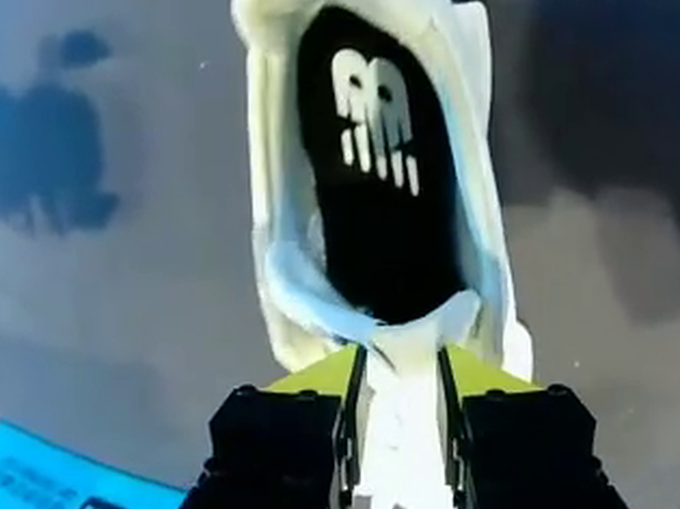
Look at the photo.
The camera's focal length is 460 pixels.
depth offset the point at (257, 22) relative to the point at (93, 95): -15 centimetres
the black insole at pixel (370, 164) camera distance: 18 centimetres
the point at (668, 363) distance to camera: 22 centimetres
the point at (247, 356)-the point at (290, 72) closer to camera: the point at (290, 72)
